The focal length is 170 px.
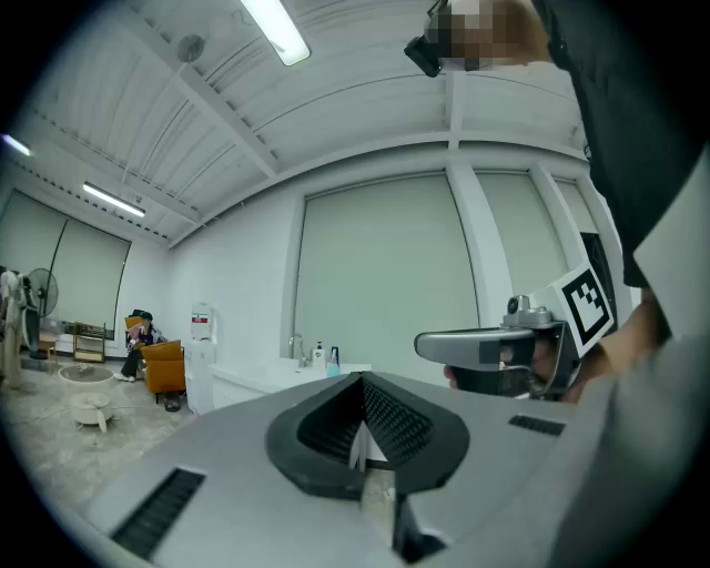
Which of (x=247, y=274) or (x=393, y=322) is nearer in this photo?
(x=393, y=322)

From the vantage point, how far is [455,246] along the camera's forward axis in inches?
47.03

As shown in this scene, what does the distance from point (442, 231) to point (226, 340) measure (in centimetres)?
229.9

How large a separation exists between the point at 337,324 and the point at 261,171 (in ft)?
6.405

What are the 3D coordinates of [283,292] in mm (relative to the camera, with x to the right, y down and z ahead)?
(-617, 62, 1354)

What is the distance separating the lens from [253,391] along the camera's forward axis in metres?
0.698

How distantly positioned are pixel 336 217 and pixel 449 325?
4.474 feet

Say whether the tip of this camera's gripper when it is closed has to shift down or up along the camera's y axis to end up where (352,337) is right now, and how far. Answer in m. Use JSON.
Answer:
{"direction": "down", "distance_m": 0.359}

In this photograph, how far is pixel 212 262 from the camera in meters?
1.834

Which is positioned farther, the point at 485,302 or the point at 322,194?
the point at 322,194

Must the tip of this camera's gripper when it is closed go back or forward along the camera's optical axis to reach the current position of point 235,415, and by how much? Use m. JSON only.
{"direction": "back", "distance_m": 0.055}

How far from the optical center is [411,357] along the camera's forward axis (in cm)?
111.5

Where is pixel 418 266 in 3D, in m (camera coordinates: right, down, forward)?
(0.485, -0.141, 1.244)

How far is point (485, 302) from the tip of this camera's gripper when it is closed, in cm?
118.9

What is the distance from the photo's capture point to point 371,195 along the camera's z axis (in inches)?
59.48

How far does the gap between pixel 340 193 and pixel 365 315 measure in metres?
1.274

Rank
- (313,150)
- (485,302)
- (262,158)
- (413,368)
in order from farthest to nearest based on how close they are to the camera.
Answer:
(313,150) > (262,158) > (413,368) > (485,302)

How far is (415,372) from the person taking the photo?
1081 millimetres

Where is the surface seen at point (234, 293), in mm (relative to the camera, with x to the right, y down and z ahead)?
(-1284, 89, 1545)

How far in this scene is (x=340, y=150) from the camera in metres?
1.311

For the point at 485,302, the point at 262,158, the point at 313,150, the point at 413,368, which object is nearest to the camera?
the point at 485,302

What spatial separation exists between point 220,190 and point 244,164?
0.635 meters

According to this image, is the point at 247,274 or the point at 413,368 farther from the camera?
the point at 247,274

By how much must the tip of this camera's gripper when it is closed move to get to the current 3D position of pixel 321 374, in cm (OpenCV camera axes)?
(-23.5, 52.8, 89.0)

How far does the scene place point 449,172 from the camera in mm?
1236

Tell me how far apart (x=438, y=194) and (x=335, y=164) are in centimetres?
108.0

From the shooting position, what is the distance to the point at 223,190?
1.736m
